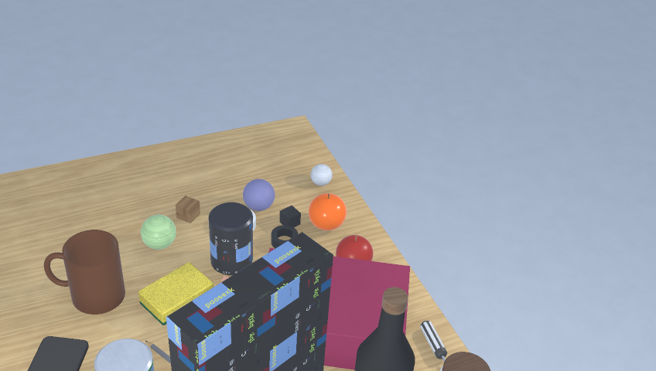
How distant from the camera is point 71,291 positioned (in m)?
1.30

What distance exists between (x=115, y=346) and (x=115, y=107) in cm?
176.1

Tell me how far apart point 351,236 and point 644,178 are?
165.5 centimetres

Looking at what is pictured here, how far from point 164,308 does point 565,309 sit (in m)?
1.31

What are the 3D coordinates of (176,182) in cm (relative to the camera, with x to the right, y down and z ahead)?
(-29.7, -0.7, 158.9)

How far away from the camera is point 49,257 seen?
1.29 m

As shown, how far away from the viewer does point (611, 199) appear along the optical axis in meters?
2.62

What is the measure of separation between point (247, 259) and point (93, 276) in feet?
0.86

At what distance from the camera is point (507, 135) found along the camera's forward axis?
112.52 inches

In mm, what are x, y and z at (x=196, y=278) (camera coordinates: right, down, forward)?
(-220, 155, 1350)

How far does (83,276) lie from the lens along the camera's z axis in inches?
49.61

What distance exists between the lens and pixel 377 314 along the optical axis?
1.25 meters

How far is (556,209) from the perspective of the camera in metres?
2.56

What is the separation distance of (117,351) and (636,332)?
4.921ft

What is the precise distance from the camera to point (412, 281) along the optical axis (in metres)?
1.42

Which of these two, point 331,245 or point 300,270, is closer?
point 300,270

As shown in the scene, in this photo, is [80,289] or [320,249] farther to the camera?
[80,289]

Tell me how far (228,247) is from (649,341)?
1.33 metres

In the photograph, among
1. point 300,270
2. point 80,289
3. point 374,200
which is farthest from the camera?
point 374,200

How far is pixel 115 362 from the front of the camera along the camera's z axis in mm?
1201

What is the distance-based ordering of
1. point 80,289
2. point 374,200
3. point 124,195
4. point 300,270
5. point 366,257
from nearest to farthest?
point 300,270 → point 80,289 → point 366,257 → point 124,195 → point 374,200

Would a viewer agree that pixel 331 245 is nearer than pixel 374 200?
Yes

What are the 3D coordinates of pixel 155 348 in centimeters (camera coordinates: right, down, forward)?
(-26.8, 25.4, 125.9)
